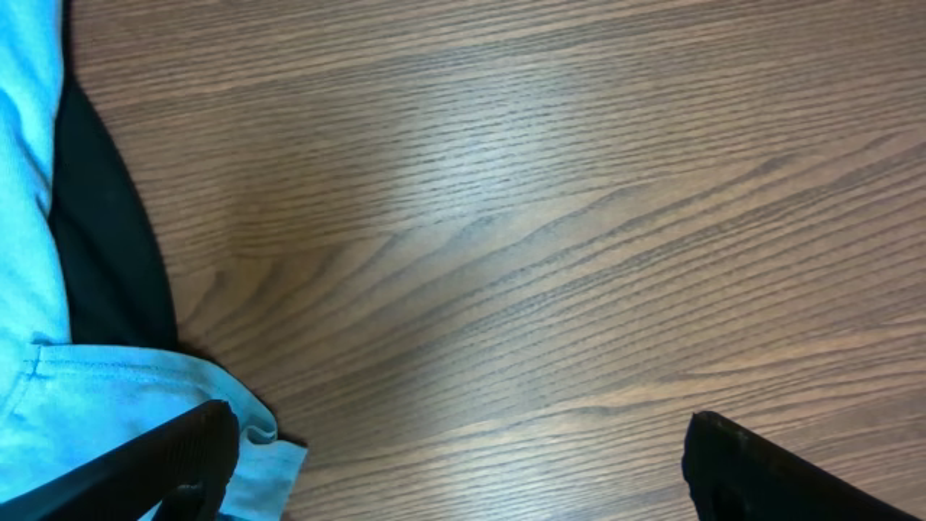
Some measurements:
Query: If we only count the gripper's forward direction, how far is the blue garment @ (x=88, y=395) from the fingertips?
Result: Approx. 9.9 cm.
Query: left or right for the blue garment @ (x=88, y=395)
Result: Should be left.
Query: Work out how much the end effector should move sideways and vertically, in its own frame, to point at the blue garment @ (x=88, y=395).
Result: Move 17.7 cm left and 8.1 cm down.
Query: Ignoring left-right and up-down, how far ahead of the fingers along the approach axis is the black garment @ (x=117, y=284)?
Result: Looks like 13.1 cm.
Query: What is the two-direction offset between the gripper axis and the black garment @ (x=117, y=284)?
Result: Move 17.2 cm left and 3.9 cm down.
